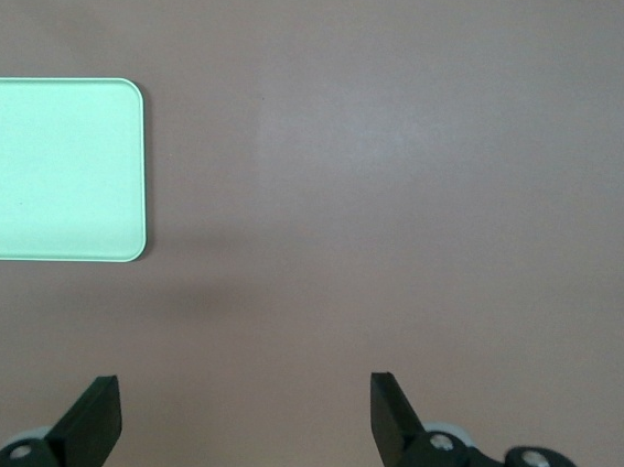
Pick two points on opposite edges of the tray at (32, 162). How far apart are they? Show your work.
Physical size ≈ 26.6 cm
Opposite edges: (31, 258), (32, 78)
Size in the image = sqrt((32 - 31)^2 + (258 - 78)^2) = 180 px
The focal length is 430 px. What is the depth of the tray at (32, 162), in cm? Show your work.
Depth = focal length * physical size / size in the image = 430 * 26.6 / 180 = 63.5 cm
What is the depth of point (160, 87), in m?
0.608
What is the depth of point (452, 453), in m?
0.099
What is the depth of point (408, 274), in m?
0.625
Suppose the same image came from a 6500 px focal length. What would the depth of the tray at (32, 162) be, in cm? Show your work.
Depth = focal length * physical size / size in the image = 6500 * 26.6 / 180 = 960.6 cm
